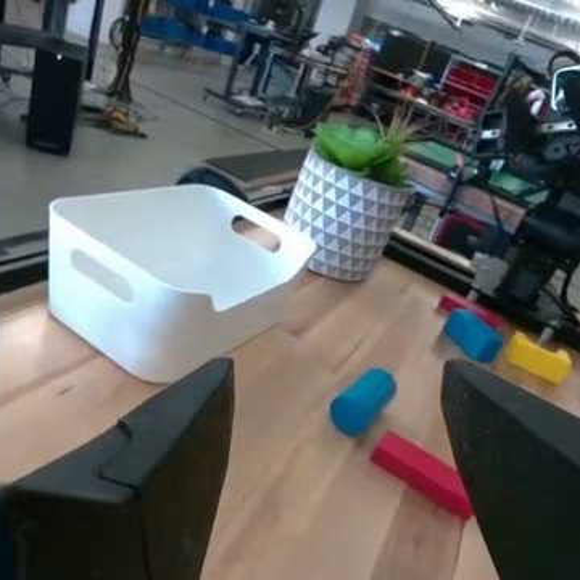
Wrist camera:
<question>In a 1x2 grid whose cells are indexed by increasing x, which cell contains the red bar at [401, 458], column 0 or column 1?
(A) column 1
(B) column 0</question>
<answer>A</answer>
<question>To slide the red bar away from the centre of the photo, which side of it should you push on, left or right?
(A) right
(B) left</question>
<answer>B</answer>
